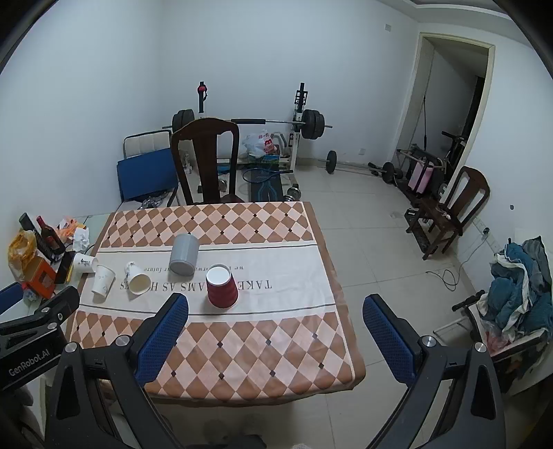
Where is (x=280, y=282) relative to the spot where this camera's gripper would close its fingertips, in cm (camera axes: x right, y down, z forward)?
(1.7, 10.2, 47.1)

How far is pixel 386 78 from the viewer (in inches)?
71.77

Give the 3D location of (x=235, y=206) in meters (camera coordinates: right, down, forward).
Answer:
(-0.151, -0.109, 0.822)

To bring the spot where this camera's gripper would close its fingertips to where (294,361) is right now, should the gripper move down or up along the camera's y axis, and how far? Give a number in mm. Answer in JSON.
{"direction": "down", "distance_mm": 267}

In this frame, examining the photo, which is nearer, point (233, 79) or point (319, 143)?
point (233, 79)

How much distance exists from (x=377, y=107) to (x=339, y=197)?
1381mm

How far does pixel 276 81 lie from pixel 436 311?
2.679 m

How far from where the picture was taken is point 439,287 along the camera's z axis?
1.437 meters

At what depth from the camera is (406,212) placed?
212.2 cm

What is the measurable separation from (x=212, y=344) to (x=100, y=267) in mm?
414

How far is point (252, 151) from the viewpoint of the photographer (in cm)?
202.5

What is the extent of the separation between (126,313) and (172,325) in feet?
1.823

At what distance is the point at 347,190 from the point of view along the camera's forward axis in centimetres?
233.8

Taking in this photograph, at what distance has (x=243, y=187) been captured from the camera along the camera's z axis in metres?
1.959

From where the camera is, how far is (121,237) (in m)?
0.656

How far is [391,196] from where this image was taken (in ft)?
7.855

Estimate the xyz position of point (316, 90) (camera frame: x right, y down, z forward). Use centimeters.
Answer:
(47.9, -162.6, 197.1)

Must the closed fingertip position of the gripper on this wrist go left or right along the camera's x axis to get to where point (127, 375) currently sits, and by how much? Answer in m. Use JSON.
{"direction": "left", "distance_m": 0.053}

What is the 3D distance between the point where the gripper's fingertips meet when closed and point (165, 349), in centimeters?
7.4

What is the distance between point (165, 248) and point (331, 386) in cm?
64.5

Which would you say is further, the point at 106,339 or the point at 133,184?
the point at 133,184

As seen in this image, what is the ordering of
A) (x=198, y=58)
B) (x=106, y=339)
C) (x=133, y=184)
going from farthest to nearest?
1. (x=198, y=58)
2. (x=133, y=184)
3. (x=106, y=339)

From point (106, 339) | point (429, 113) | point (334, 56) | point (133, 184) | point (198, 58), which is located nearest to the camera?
point (106, 339)

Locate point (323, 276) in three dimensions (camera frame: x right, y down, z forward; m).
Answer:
(0.150, 0.128, 0.626)

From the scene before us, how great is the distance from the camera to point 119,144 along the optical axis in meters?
1.112

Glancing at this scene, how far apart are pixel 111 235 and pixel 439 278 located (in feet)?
7.780

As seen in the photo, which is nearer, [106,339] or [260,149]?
[106,339]
